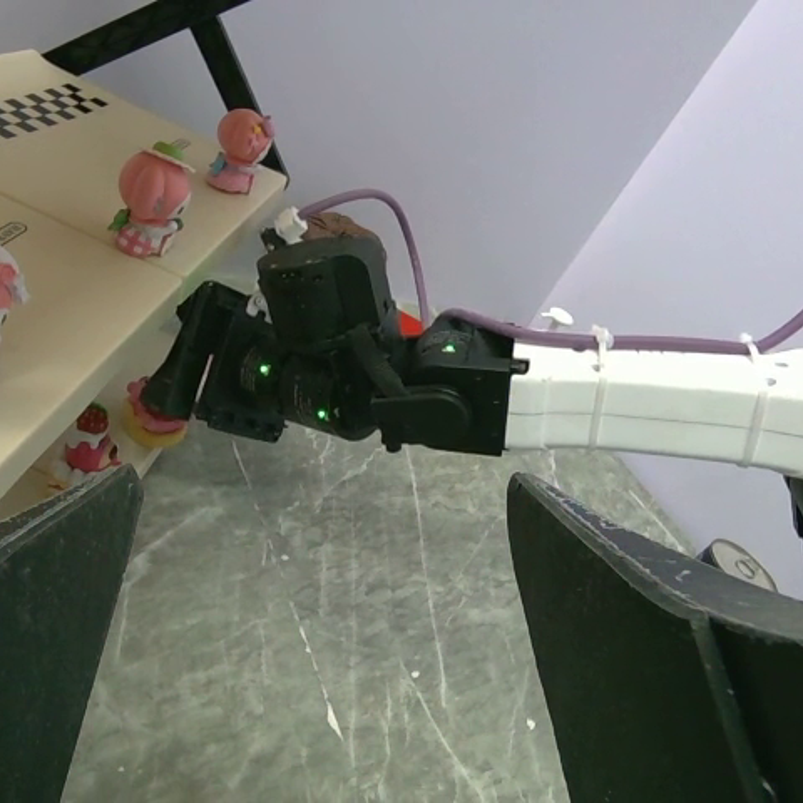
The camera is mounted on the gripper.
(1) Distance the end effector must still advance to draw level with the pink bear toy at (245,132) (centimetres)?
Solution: approximately 36.5 cm
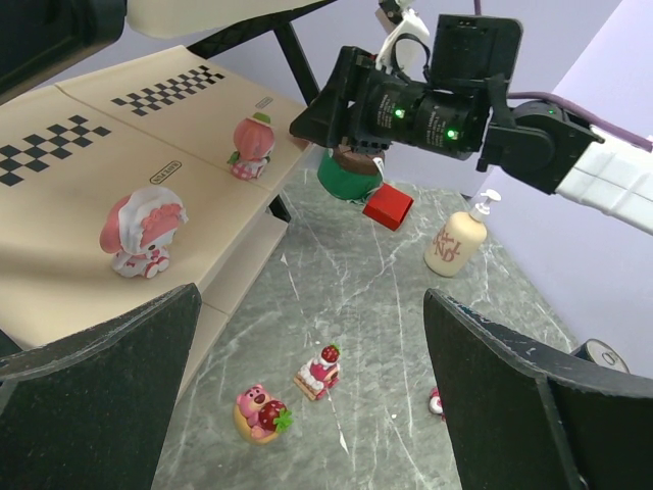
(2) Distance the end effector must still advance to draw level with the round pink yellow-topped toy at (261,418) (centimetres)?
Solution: approximately 4.8 cm
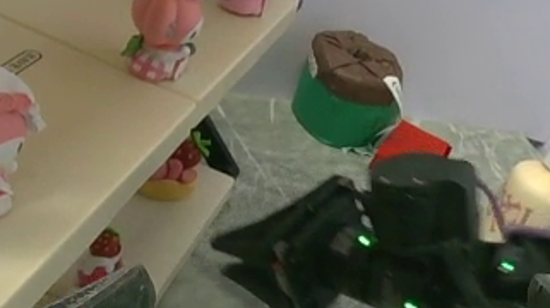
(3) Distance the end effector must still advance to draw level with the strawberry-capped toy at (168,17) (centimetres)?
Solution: approximately 22.6 cm
